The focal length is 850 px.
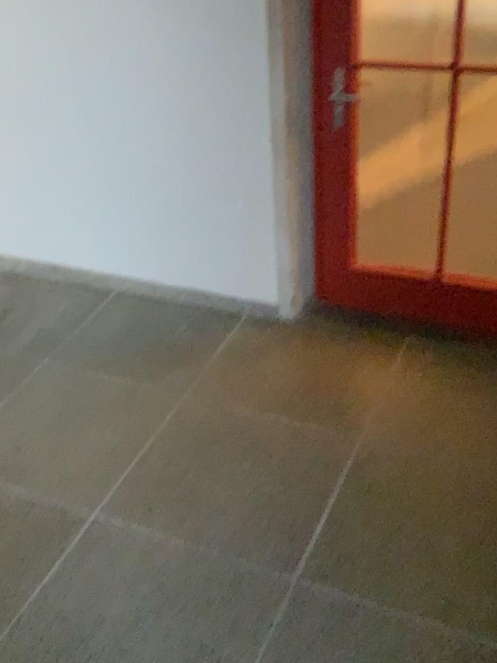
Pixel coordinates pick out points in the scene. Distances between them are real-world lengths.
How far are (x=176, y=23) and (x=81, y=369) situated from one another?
146 cm

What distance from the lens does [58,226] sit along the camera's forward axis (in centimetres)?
408

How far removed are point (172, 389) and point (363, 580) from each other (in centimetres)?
116

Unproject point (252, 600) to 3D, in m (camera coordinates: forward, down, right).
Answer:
(2.55, 0.80, 0.01)

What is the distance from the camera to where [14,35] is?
3.59 m

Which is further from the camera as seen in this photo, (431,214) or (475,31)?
(431,214)

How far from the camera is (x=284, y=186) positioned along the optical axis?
11.2 ft

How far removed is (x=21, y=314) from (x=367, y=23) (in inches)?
79.4

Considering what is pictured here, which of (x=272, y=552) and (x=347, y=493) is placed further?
(x=347, y=493)

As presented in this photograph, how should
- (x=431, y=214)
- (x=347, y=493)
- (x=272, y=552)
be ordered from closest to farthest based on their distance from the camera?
(x=272, y=552), (x=347, y=493), (x=431, y=214)

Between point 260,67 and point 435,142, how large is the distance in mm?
738

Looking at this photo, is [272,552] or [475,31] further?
[475,31]

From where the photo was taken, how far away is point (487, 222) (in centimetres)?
341

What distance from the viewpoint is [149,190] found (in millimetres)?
3750

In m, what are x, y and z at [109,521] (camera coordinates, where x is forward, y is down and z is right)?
(2.84, 0.63, -0.47)

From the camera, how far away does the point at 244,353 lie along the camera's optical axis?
11.7 ft

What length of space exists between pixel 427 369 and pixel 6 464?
1671 mm

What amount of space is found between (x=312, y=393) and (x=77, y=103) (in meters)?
1.62

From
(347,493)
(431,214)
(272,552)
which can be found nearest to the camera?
(272,552)

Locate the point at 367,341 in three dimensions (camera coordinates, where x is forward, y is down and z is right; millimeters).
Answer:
(3620, 43, 504)

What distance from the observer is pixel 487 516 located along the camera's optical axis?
2.77 m

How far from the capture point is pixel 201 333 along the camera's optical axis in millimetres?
3710

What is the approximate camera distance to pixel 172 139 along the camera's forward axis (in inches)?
140
